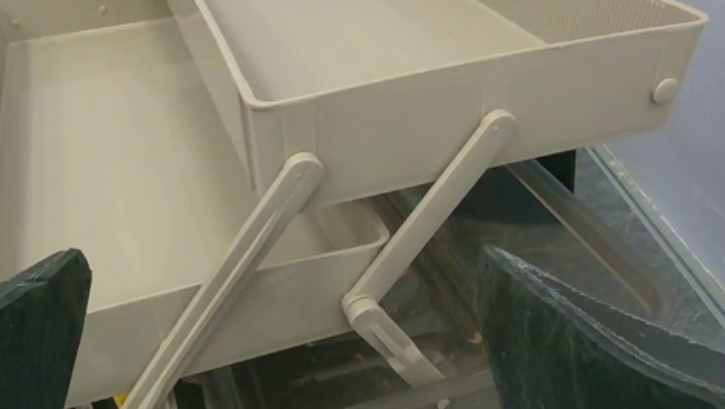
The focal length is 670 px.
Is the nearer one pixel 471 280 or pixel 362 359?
pixel 362 359

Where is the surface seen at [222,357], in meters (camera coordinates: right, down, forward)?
(-0.053, 0.057, 0.245)

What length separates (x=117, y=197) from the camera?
1.085 ft

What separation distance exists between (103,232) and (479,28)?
0.21 m

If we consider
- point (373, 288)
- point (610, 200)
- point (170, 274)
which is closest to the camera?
point (373, 288)

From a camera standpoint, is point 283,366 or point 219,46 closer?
point 219,46

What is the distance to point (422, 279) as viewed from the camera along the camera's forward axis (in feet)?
1.53

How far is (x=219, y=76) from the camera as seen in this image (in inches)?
9.31

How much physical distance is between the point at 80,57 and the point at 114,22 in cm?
5.8

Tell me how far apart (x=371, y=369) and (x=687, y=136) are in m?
0.34

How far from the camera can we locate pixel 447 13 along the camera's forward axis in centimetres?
36.4

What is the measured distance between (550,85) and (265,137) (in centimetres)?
9.9

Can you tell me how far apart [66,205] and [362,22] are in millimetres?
184

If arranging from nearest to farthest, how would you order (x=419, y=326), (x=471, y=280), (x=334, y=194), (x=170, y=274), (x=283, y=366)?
1. (x=334, y=194)
2. (x=170, y=274)
3. (x=283, y=366)
4. (x=419, y=326)
5. (x=471, y=280)

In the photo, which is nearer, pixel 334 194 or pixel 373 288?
pixel 334 194

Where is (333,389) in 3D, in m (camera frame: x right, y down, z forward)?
(-0.018, 0.107, 0.388)

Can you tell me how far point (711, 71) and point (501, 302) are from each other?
46.6 centimetres

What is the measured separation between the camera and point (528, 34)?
1.091 ft

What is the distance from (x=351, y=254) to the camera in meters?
0.24

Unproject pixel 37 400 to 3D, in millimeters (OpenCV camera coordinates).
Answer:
(-58, 35, 114)

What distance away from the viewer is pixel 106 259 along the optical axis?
11.61 inches

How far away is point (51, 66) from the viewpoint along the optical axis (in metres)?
0.45

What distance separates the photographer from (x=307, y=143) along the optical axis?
0.20 metres
